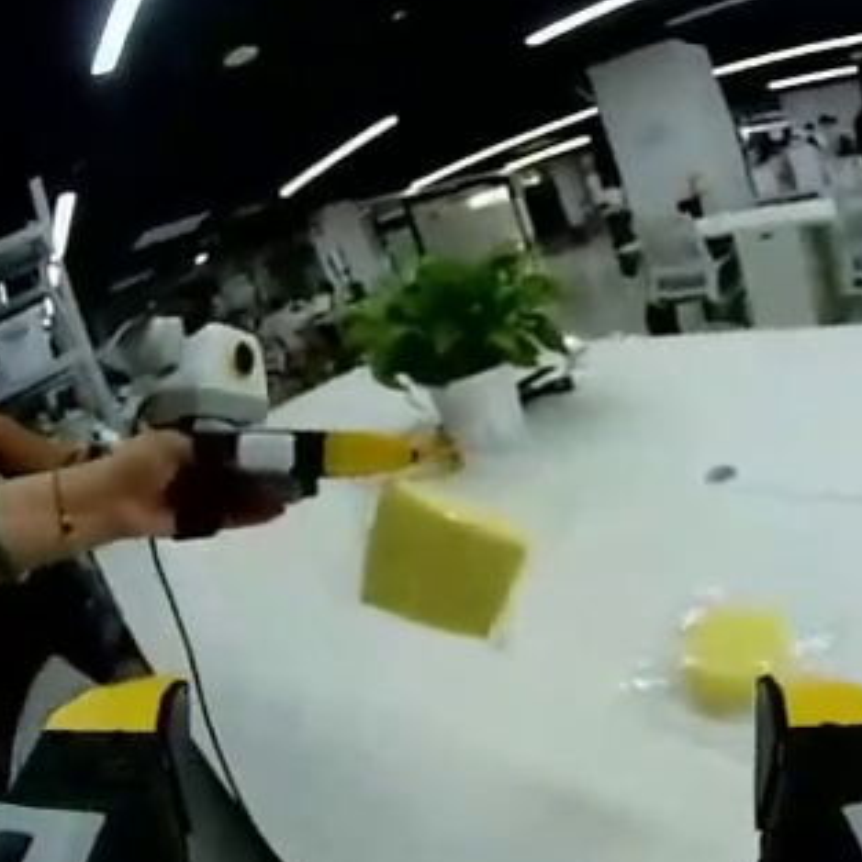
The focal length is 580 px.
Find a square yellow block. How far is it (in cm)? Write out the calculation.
Location: (444, 563)
Endpoints: (369, 538), (513, 586)
Span in pixels = √((513 - 369)² + (586 - 538)²) = 152 px
True span ≈ 8.5 cm
Distance = focal length × true span / span in pixels = 580 × 8.5 / 152 = 32.4 cm
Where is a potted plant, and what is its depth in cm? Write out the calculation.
Location: (461, 323)
Endpoints: (422, 387), (539, 270)
Span in pixels = √((539 - 422)² + (387 - 270)²) = 165 px
True span ≈ 27.6 cm
Distance = focal length × true span / span in pixels = 580 × 27.6 / 165 = 97.0 cm
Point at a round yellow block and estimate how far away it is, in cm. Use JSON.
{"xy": [731, 645], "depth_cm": 36.2}
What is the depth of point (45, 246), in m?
1.91
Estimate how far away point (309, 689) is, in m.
0.52
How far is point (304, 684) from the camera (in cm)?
53.5
